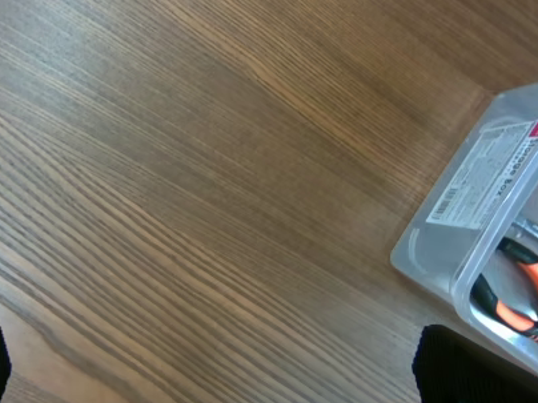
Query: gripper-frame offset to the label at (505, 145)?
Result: 186 mm right / 20 mm down / 187 mm forward
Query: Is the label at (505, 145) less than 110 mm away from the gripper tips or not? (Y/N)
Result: N
